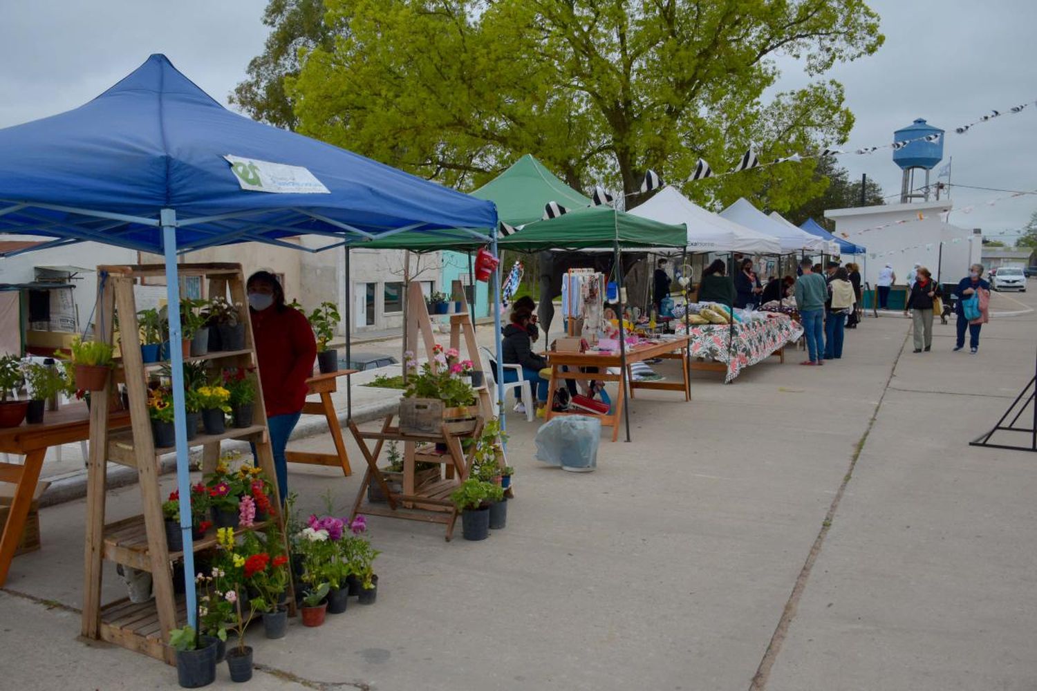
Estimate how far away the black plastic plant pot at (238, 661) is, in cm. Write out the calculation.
Edges: (240, 645), (240, 683)
Physical size ≈ 16.1 cm
Apparent size = 683 - 645 = 38 px
Focal length ≈ 880 px
Distance = focal length · physical size / apparent size = 880 · 16.1 / 38 = 372.8 cm
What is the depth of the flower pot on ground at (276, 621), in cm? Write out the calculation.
Edges: (275, 609), (275, 639)
Physical size ≈ 14.4 cm
Apparent size = 639 - 609 = 30 px
Distance = focal length · physical size / apparent size = 880 · 14.4 / 30 = 422.4 cm
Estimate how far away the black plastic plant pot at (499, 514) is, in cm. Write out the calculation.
Edges: (498, 500), (498, 529)
Physical size ≈ 19.7 cm
Apparent size = 529 - 500 = 29 px
Distance = focal length · physical size / apparent size = 880 · 19.7 / 29 = 597.8 cm
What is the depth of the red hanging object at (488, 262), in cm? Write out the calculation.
Edges: (484, 247), (484, 282)
Physical size ≈ 25.7 cm
Apparent size = 282 - 247 = 35 px
Distance = focal length · physical size / apparent size = 880 · 25.7 / 35 = 646.2 cm
